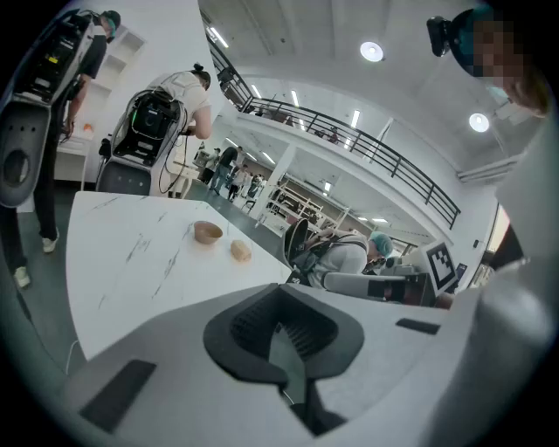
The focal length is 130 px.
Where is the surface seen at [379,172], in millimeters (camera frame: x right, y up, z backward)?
(2600, 1255, -2762)

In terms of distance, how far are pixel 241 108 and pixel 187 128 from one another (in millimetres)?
4695

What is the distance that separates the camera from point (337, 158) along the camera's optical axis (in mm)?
3170

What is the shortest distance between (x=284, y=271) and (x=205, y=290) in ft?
1.233

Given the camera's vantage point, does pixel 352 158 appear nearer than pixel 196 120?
No

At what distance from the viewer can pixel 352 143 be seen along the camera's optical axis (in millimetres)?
3136

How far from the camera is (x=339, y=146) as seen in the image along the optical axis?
10.070 feet

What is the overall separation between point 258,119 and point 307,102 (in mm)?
1662

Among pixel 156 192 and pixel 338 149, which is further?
pixel 338 149

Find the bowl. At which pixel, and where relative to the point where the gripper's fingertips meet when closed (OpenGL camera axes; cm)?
(207, 232), offset (-29.5, 0.7, -39.1)

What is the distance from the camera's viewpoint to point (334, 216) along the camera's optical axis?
4.639 meters

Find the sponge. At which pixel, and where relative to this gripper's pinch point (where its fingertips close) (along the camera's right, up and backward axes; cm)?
(241,252), offset (-14.4, -6.5, -37.0)

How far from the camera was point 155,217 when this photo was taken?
1.287 feet

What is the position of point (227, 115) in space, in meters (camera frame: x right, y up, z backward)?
(-1.702, 3.601, -3.605)

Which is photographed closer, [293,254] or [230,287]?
[230,287]

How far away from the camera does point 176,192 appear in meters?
2.143

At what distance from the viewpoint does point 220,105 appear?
1903 millimetres

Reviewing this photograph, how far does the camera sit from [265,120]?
357.2 cm

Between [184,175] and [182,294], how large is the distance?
6.410ft
